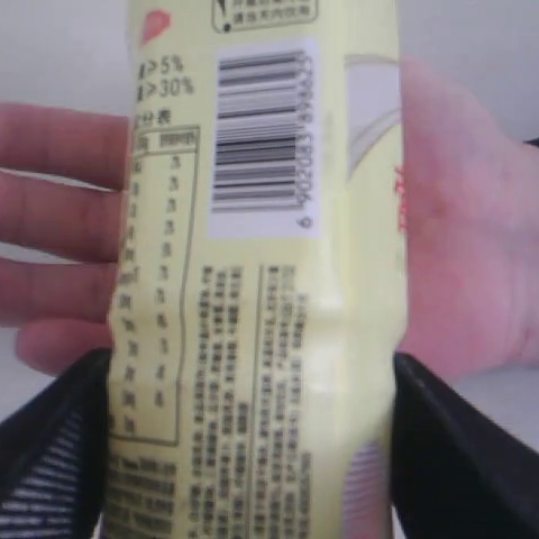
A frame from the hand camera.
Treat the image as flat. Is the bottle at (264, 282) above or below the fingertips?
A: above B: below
A
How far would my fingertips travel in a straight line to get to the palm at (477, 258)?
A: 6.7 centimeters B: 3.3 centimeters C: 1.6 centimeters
A
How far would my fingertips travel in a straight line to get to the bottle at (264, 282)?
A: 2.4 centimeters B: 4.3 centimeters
B
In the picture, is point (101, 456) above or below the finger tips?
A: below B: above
A
